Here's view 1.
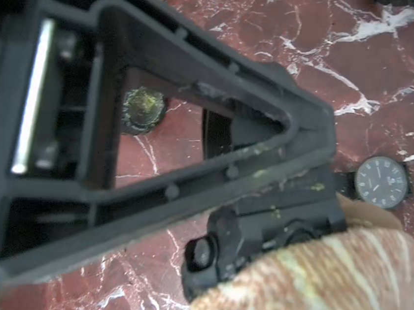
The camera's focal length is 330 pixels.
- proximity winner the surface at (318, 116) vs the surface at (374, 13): surface at (318, 116)
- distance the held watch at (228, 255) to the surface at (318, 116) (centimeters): 4.2
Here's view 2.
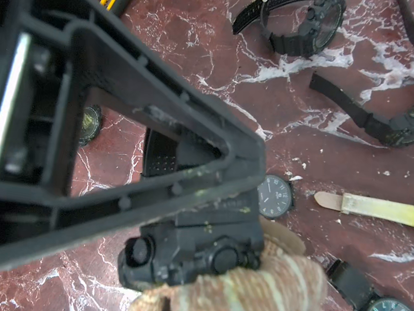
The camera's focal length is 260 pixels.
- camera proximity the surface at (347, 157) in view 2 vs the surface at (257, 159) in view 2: surface at (257, 159) in view 2
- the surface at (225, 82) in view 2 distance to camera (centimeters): 30.4
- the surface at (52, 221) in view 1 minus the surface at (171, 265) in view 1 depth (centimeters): -26.3
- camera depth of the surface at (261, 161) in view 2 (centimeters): 8.6
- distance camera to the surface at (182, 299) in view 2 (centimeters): 7.3
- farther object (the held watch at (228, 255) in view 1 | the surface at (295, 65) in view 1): surface at (295, 65) in view 1
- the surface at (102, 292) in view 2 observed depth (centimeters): 28.0
